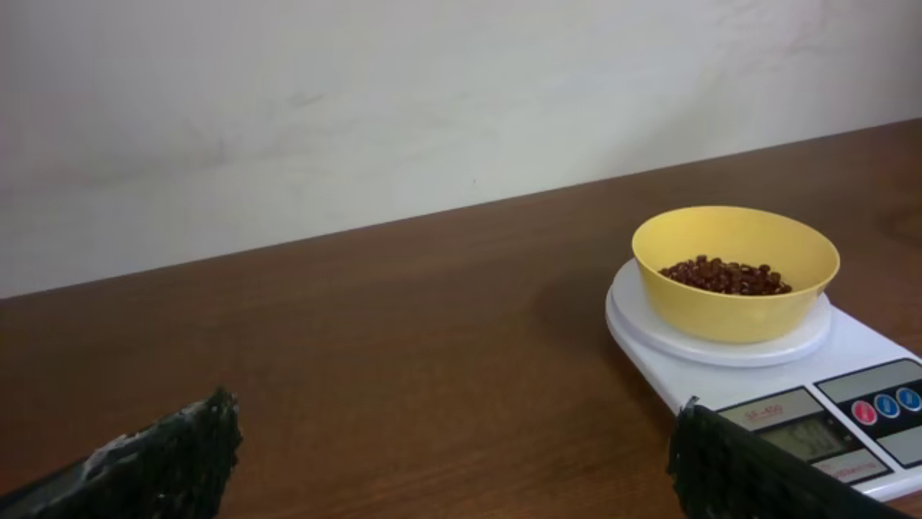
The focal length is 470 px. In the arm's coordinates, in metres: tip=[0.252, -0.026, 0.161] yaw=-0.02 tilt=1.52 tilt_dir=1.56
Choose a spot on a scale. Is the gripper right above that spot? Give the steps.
Scale: pixel (865, 378)
Spot straight below the gripper: below the picture
Gap right in the picture ~ 0.221 m
Gap up in the picture ~ 0.141 m
Picture right, in the arm's axes = (cos(yaw), sin(yaw)) = (cos(-0.02), sin(-0.02)) = (1.000, -0.020)
Picture up, in the arm's axes = (-sin(yaw), cos(yaw)) = (0.020, 1.000)
Move = gap right * picture right + gap up * picture up = 0.221 * (1.000, -0.020) + 0.141 * (0.020, 1.000) = (0.224, 0.137) m
Goal = tip + move = (0.252, -0.026) + (0.224, 0.137) = (0.476, 0.111) m
Length of the move = sqrt(0.224**2 + 0.137**2) = 0.263 m
Lined up (within 0.02 m)? 0.263 >= 0.02, so no
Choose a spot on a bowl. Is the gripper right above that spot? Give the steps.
Bowl: pixel (721, 310)
Spot straight below the gripper: below the picture
Gap right in the picture ~ 0.139 m
Gap up in the picture ~ 0.158 m
Picture right, in the arm's axes = (cos(yaw), sin(yaw)) = (cos(-0.02), sin(-0.02)) = (1.000, -0.020)
Picture up, in the arm's axes = (-sin(yaw), cos(yaw)) = (0.020, 1.000)
Move = gap right * picture right + gap up * picture up = 0.139 * (1.000, -0.020) + 0.158 * (0.020, 1.000) = (0.142, 0.155) m
Goal = tip + move = (0.252, -0.026) + (0.142, 0.155) = (0.394, 0.129) m
Length of the move = sqrt(0.142**2 + 0.155**2) = 0.210 m
Lined up (within 0.02 m)? 0.210 >= 0.02, so no
